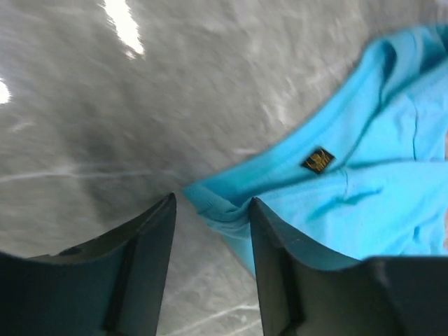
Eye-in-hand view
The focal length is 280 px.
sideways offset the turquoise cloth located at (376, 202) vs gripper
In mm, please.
right 134
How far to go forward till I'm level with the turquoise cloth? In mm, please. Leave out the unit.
44
